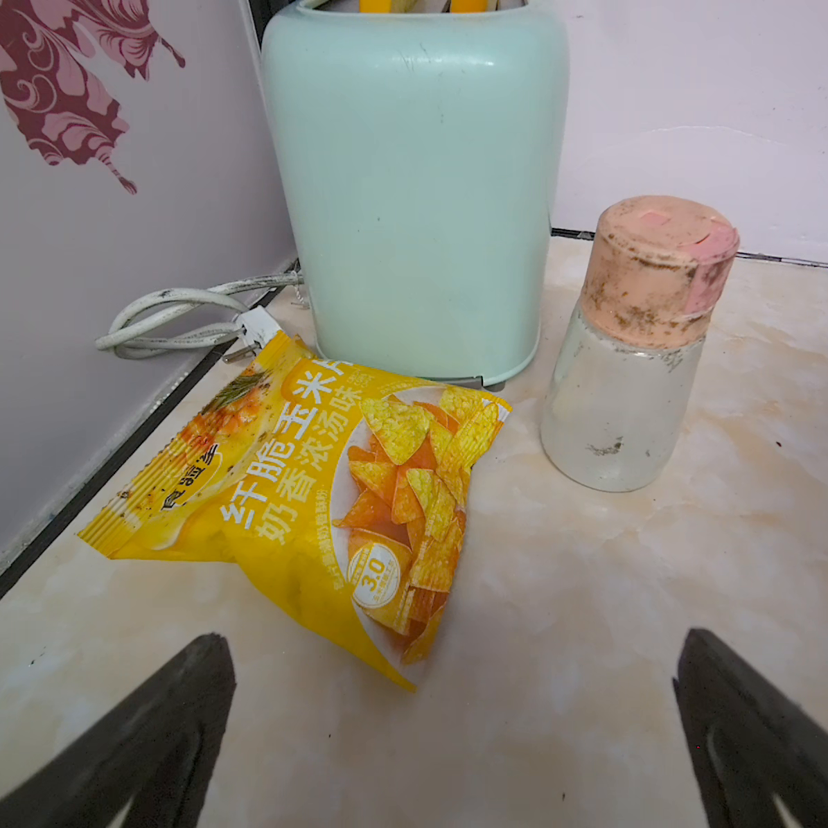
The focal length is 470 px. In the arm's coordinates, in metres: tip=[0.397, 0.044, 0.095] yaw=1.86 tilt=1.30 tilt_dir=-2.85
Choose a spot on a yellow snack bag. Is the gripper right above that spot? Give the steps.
Yellow snack bag: pixel (309, 483)
Spot straight below the gripper: (449, 763)
Offset right in the image: about -0.052 m
Offset up in the image: about 0.072 m
Image right, in the arm's axes = (cos(yaw), sin(yaw)) = (cos(1.86), sin(1.86)) = (-0.285, 0.958)
Image up, in the arm's axes = (-sin(yaw), cos(yaw)) = (-0.958, -0.285)
Move = offset right * image right + offset up * image up = -0.052 * (-0.285, 0.958) + 0.072 * (-0.958, -0.285) = (-0.054, -0.070) m
Target = tip + move = (0.397, 0.044) + (-0.054, -0.070) = (0.343, -0.026) m
Length of the move = sqrt((-0.054)^2 + (-0.070)^2) = 0.088 m
Lined up (within 0.02 m)? 0.088 >= 0.02, so no
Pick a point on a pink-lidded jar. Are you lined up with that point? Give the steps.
Pink-lidded jar: pixel (664, 247)
Spot straight below the gripper: (449, 763)
Offset right in the image: about 0.073 m
Offset up in the image: about 0.108 m
Image right, in the arm's axes = (cos(yaw), sin(yaw)) = (cos(1.86), sin(1.86)) = (-0.285, 0.958)
Image up, in the arm's axes = (-sin(yaw), cos(yaw)) = (-0.958, -0.285)
Move = offset right * image right + offset up * image up = 0.073 * (-0.285, 0.958) + 0.108 * (-0.958, -0.285) = (-0.124, 0.039) m
Target = tip + move = (0.397, 0.044) + (-0.124, 0.039) = (0.273, 0.083) m
Length of the move = sqrt((-0.124)^2 + 0.039^2) = 0.130 m
Lined up (within 0.02 m)? 0.130 >= 0.02, so no
